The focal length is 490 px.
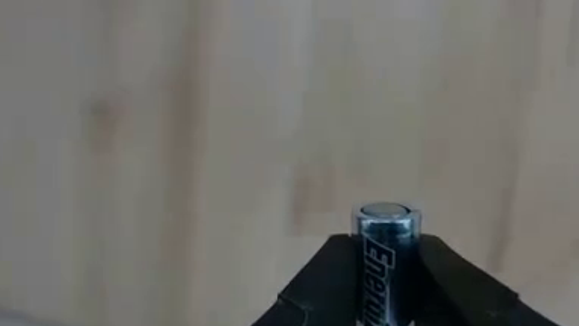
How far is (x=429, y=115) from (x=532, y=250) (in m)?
0.071

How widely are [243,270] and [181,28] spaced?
105 millimetres

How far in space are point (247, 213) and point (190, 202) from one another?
1.00 inches

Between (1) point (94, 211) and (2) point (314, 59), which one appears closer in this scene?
(2) point (314, 59)

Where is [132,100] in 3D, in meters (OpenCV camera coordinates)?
(-0.065, -0.026, 0.214)

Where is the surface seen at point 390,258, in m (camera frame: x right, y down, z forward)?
(0.019, 0.018, 0.092)

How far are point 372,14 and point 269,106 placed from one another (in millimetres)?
55

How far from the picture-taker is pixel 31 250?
0.231 meters

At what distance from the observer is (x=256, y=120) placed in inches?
8.15

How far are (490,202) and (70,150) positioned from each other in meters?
0.180

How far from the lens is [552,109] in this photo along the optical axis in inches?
7.38

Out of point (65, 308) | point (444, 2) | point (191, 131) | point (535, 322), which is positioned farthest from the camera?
point (65, 308)

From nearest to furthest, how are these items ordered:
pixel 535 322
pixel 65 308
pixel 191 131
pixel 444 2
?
pixel 535 322
pixel 444 2
pixel 191 131
pixel 65 308

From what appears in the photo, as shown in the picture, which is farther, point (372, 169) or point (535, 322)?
point (372, 169)

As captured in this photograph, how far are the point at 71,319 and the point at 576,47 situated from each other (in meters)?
0.246

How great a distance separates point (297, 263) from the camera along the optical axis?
0.697ft

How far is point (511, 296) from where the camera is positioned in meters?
0.073

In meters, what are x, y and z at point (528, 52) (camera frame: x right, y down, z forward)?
(0.094, -0.043, 0.186)

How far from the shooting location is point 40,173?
8.88 inches

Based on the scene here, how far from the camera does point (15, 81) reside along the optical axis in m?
0.221

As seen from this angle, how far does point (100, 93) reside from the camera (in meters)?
0.216

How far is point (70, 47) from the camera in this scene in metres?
0.216

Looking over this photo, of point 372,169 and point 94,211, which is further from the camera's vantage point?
point 94,211
